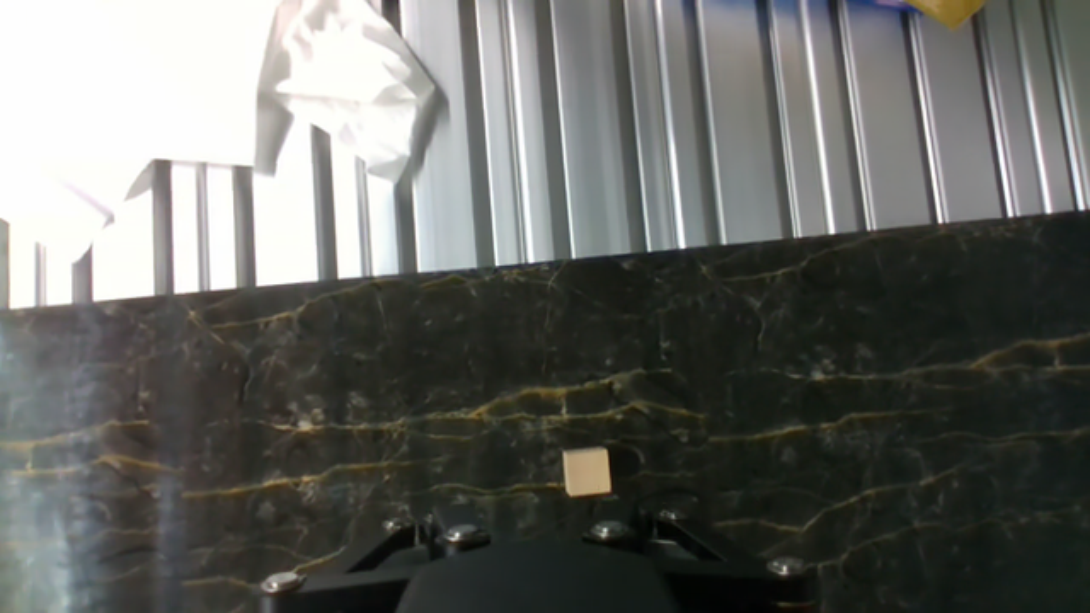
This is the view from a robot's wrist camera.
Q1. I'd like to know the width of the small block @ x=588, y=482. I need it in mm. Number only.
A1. 22

